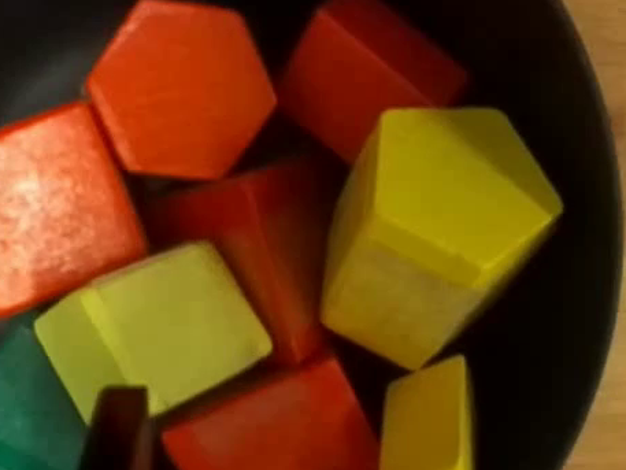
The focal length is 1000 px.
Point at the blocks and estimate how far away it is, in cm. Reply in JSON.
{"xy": [158, 328], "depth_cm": 19.8}
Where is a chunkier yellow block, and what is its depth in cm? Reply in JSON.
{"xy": [443, 217], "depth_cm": 18.5}
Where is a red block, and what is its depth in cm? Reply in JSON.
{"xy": [270, 443], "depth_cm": 21.3}
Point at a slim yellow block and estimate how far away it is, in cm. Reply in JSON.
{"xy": [426, 447], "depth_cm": 20.0}
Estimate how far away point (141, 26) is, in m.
0.201
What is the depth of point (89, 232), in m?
0.211
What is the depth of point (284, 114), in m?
0.229
